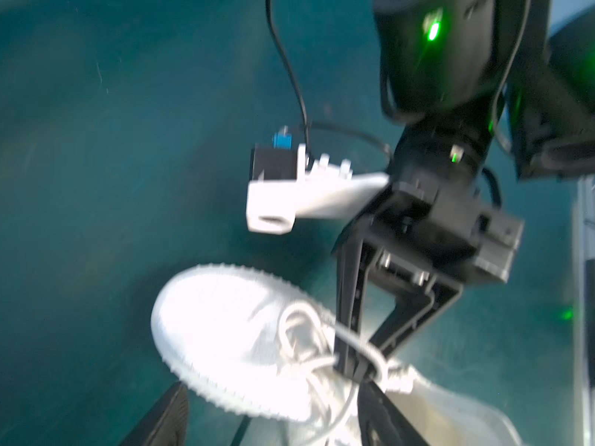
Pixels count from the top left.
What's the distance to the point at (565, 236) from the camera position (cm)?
~45.6 centimeters
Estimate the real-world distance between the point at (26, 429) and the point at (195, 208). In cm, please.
~16.9 centimeters
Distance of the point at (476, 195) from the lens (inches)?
~6.1 inches
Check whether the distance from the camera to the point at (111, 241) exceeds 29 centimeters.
No
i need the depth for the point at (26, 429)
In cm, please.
~12.1 centimeters
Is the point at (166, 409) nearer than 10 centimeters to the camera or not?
Yes
